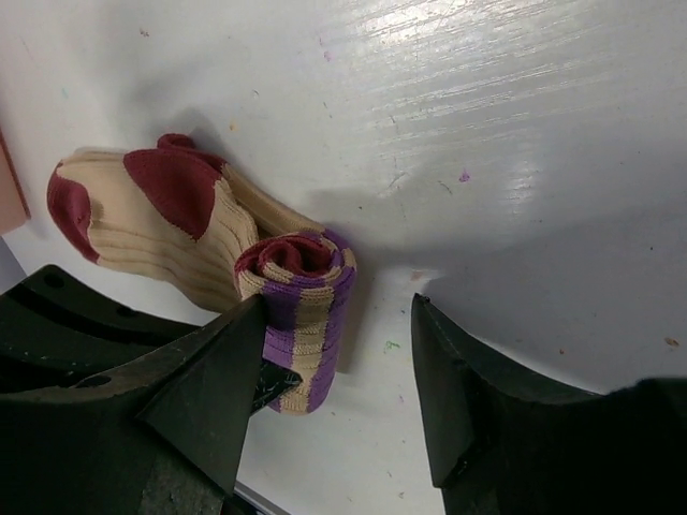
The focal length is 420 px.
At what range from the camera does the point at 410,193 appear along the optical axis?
0.131 metres

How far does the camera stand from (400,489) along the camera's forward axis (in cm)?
22.4

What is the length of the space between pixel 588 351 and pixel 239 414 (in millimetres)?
101

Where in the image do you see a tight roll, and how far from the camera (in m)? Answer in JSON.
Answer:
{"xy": [306, 311], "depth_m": 0.145}

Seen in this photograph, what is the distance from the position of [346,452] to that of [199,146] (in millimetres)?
182

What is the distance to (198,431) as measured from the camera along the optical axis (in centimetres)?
8.7

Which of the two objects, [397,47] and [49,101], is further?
[49,101]

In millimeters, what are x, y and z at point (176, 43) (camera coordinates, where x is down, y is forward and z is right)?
(-83, 163, -68)

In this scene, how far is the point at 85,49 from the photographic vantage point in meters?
0.205

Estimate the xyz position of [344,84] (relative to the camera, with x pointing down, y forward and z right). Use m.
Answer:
(-0.052, 0.127, -0.002)

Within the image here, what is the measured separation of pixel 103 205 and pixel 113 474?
192mm

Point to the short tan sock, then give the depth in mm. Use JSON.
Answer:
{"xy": [141, 241], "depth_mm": 219}

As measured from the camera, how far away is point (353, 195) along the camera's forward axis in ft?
0.478

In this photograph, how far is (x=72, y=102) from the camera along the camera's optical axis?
0.239 meters

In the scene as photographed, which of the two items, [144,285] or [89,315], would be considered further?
[144,285]

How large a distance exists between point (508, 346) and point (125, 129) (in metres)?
0.210

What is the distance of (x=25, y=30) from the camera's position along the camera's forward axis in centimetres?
23.2

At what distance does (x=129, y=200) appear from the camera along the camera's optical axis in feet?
0.674
